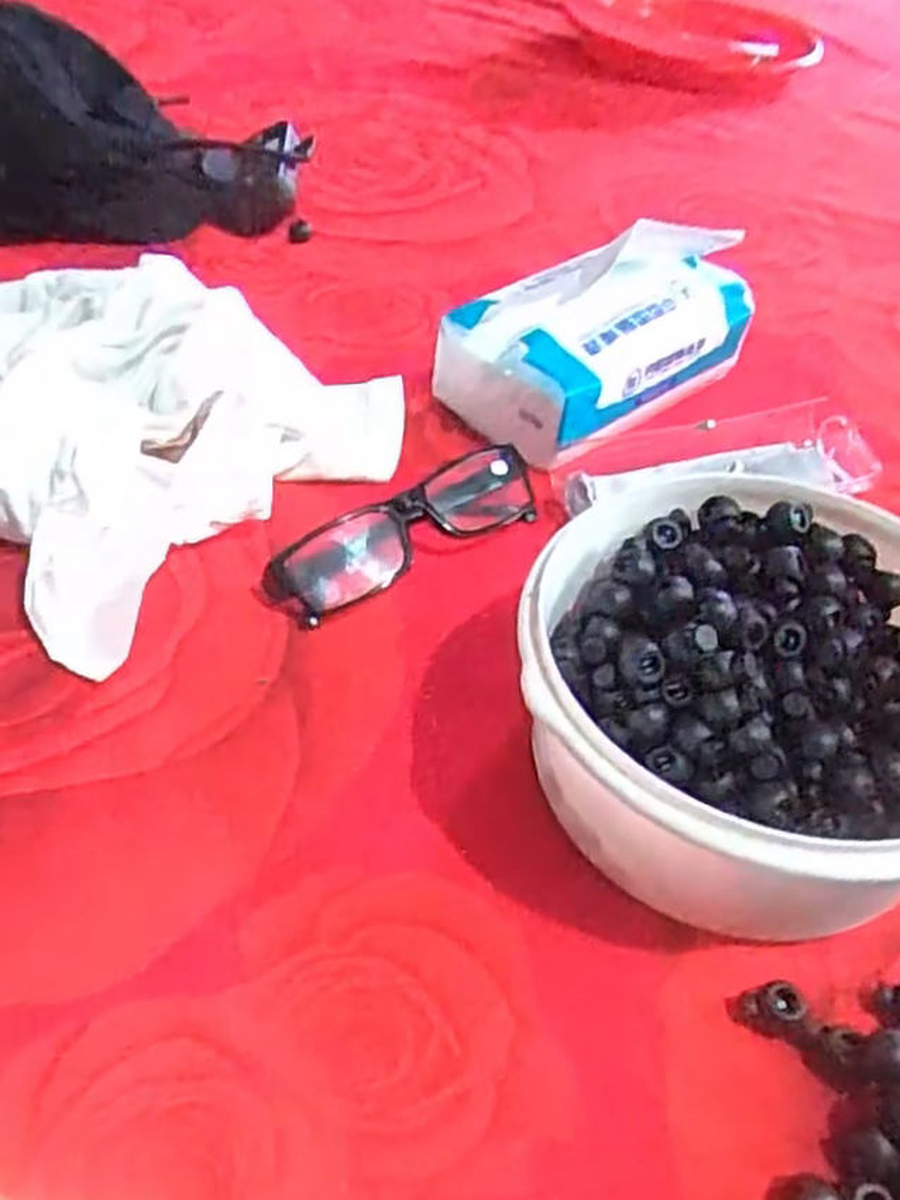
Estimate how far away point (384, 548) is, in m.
0.42
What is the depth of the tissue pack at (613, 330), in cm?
51.3
